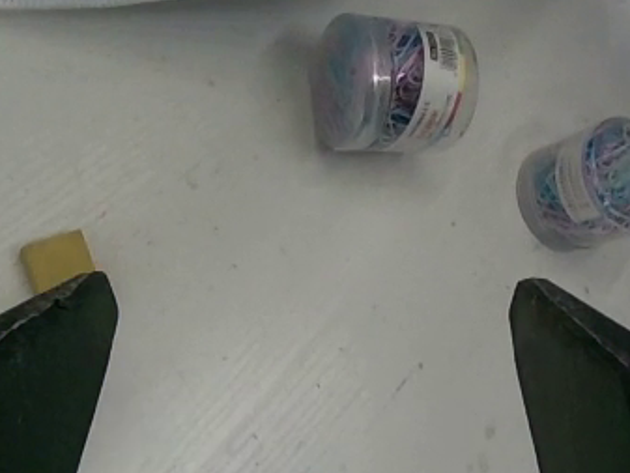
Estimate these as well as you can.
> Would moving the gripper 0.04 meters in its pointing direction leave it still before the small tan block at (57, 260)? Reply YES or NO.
YES
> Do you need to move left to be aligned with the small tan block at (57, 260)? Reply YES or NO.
YES
